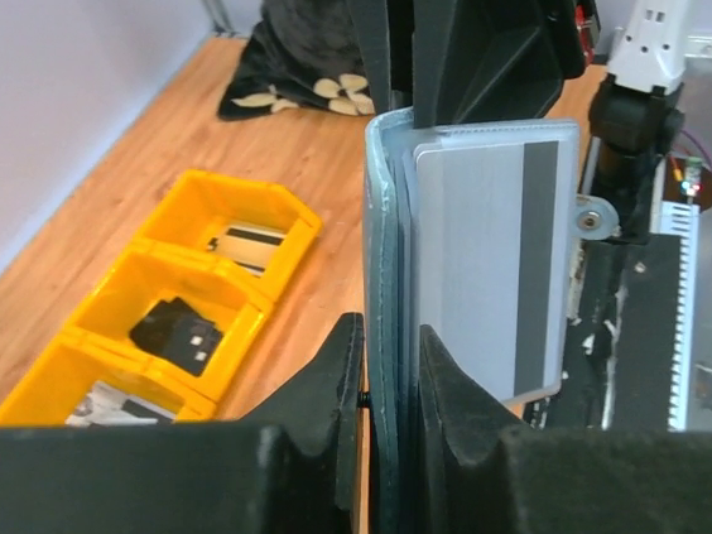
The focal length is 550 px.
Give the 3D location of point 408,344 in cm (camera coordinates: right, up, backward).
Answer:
(1.2, -1.7, -12.1)

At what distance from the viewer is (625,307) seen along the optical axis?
0.536 m

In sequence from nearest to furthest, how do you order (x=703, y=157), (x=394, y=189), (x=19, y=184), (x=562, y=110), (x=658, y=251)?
1. (x=394, y=189)
2. (x=658, y=251)
3. (x=703, y=157)
4. (x=562, y=110)
5. (x=19, y=184)

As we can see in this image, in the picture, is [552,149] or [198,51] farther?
[198,51]

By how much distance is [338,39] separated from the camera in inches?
28.15

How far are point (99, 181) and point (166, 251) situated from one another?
31.2cm

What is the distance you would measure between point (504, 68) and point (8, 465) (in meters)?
0.162

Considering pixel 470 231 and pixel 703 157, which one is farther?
pixel 703 157

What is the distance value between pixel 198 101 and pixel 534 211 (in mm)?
855

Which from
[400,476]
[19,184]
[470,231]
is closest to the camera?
[400,476]

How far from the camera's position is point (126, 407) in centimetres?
59.1

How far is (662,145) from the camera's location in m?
0.531

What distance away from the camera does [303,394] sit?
9.6cm

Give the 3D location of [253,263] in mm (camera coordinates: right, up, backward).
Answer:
(-123, 5, -669)

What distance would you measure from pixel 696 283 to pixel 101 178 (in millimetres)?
812

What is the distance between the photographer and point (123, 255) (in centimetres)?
62.8

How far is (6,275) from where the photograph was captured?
2.520ft

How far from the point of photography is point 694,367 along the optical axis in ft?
1.591

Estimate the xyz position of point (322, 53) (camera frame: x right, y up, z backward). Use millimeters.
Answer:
(-45, 294, -752)

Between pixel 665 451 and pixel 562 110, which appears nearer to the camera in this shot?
pixel 665 451

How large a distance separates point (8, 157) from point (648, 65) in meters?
0.799

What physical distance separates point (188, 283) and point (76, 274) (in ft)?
0.677

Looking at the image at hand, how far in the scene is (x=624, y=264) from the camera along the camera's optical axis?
56.4 centimetres
